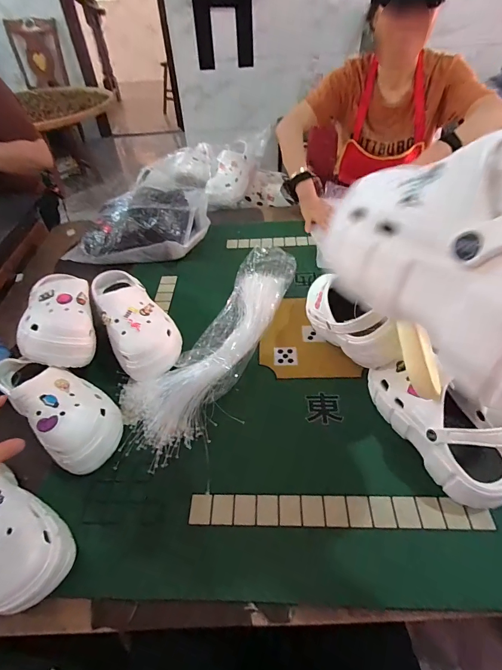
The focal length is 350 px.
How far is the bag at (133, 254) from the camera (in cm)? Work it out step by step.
Edges: (62, 259), (206, 200)
Physical size ≈ 41.5 cm
Size in pixels = √((206 - 62)² + (259 - 200)²) = 156 px
Distance from the camera = focal length · physical size / size in pixels = 350 · 41.5 / 156 = 93.1 cm
